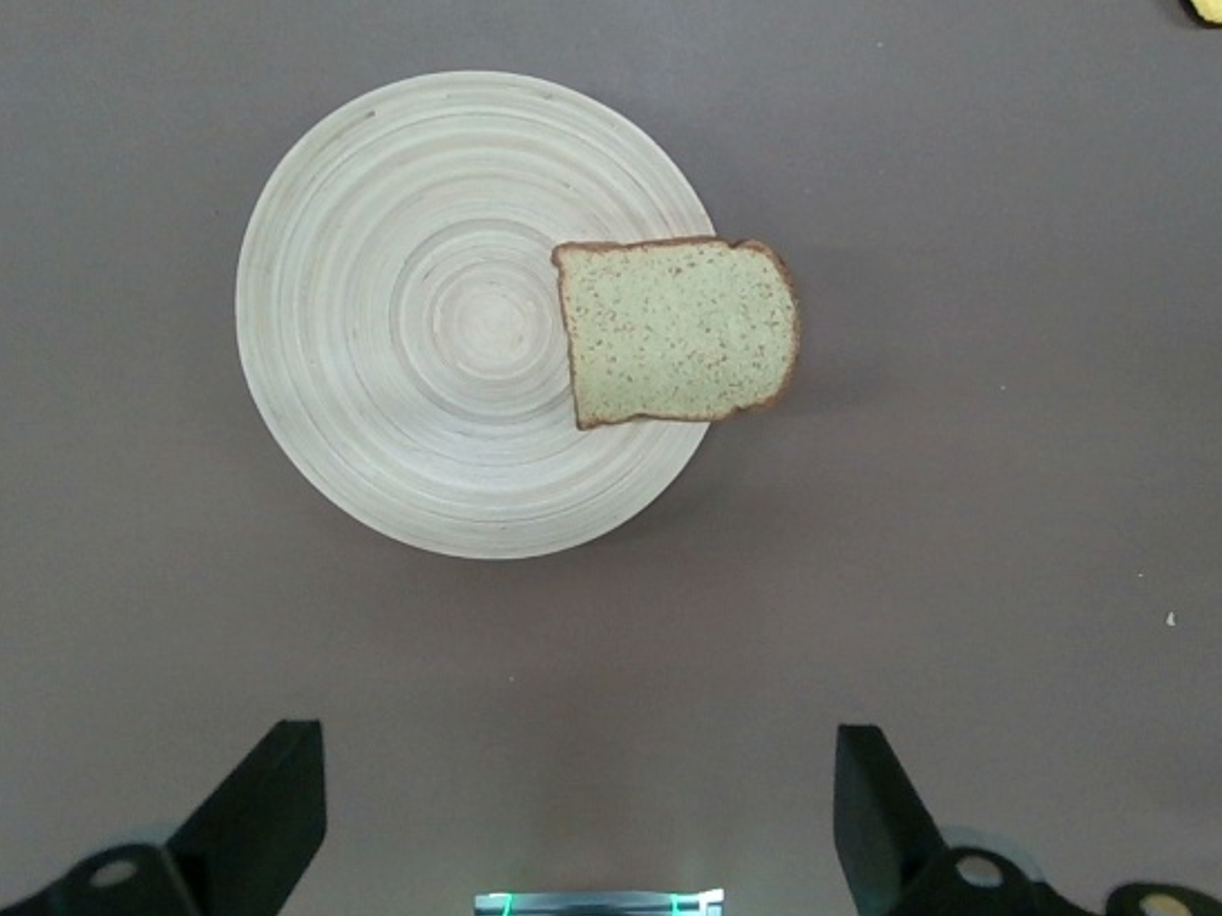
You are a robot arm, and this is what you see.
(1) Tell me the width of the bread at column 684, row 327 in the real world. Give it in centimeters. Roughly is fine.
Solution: Looks like 14 centimeters.
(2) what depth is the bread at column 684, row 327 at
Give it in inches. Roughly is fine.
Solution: The depth is 20 inches.
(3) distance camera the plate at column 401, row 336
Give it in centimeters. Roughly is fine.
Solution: Depth: 55 centimeters.
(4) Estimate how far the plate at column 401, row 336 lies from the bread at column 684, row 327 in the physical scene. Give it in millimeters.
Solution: Looks like 180 millimeters.
